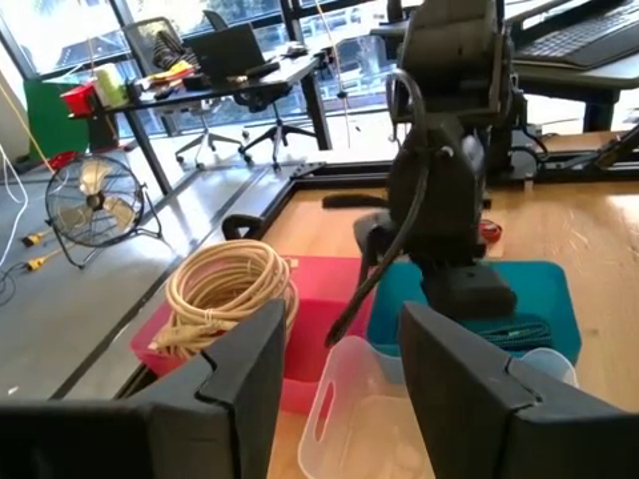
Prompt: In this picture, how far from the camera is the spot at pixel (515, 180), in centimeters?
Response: 68.9

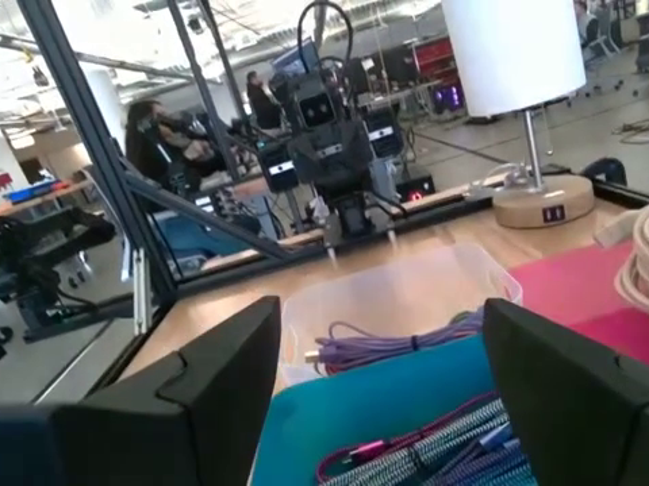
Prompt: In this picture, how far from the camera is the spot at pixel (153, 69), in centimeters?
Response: 451.6

